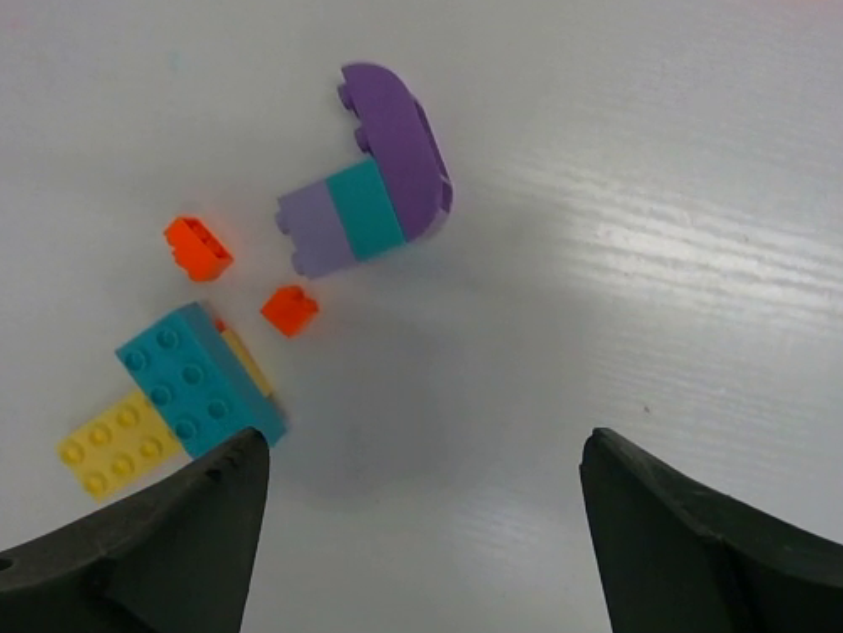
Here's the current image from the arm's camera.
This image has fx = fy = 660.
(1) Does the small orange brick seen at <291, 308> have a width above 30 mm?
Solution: no
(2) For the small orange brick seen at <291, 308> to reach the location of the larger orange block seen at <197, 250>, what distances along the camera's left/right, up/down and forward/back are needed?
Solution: left by 37 mm, up by 23 mm, forward by 1 mm
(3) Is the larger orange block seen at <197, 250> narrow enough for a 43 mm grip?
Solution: yes
